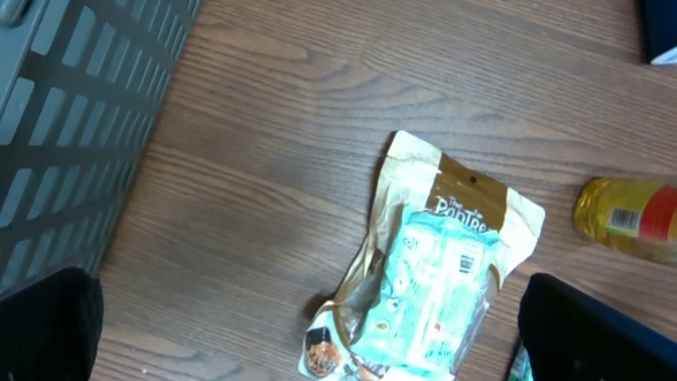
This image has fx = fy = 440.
Does the bottle at (656,220) appear somewhere other than right of the photo's centre? No.
Which side of the image centre has room free of the bottle at (656,220), left or right? Left.
